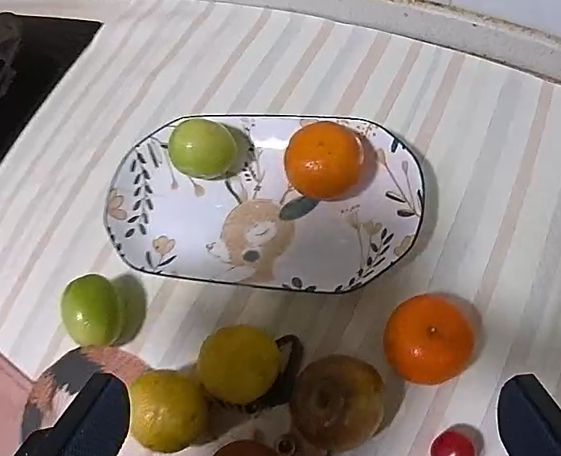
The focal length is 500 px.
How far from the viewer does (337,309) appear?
14.60 inches

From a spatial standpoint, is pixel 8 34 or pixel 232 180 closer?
pixel 232 180

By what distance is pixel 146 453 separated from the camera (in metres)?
0.35

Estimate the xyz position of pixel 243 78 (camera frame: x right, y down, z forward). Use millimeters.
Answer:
(-39, -153, 495)

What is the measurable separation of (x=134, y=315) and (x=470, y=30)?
40.1 cm

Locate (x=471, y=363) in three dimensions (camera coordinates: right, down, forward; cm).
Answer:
(13.7, 9.7, 33.1)

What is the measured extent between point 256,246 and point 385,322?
11.9 centimetres

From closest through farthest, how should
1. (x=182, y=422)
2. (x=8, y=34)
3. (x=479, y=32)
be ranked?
(x=182, y=422), (x=479, y=32), (x=8, y=34)

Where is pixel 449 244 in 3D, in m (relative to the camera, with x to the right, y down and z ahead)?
(0.132, 0.013, 0.373)

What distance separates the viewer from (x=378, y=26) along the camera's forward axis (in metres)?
0.48

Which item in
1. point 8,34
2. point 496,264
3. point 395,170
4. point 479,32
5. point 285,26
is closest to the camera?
point 496,264

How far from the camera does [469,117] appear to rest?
41.8 cm

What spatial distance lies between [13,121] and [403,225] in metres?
0.49

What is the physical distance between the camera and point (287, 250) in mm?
392

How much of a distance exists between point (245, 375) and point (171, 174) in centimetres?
21.0

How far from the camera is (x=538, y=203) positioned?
0.37 metres

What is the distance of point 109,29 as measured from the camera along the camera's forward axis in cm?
59.2

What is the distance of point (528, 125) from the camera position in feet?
1.32

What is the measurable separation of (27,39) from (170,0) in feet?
0.78

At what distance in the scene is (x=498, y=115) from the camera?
0.41 m

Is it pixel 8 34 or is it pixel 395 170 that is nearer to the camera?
pixel 395 170

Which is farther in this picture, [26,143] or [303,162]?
[26,143]

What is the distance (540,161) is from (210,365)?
31.6 centimetres
